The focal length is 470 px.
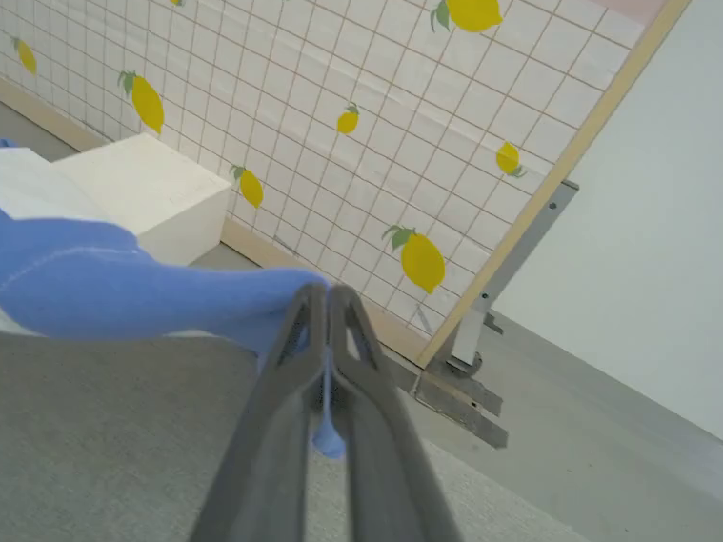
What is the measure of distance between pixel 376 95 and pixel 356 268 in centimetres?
29.5

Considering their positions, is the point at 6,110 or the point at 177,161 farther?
the point at 6,110

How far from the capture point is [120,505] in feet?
0.71

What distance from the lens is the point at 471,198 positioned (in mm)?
696

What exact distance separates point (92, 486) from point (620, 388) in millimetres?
959

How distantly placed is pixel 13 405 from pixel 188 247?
0.63 meters

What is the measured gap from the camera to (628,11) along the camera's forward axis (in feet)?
1.75

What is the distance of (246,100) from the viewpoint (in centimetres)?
75.5

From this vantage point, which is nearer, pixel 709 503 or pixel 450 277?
pixel 450 277

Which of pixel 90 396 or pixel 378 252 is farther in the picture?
pixel 378 252

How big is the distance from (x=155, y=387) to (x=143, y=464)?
0.155ft

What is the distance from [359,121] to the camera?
703mm

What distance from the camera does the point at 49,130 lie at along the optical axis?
979 millimetres

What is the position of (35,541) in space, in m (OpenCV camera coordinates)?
(-0.141, 0.119, 0.192)

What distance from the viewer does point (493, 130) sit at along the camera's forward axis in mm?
641

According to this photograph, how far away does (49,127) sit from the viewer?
971 millimetres

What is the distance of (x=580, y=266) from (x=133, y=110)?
0.87 m

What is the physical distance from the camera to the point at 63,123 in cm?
94.9

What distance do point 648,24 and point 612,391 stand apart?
67.3 centimetres

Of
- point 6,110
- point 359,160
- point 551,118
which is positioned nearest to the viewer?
point 551,118

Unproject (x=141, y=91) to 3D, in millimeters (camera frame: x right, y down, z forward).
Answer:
(-411, -337, 830)

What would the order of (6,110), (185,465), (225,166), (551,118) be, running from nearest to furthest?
(185,465), (551,118), (225,166), (6,110)

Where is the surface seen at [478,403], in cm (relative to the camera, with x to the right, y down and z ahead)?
(20.4, 23.2, 86.7)
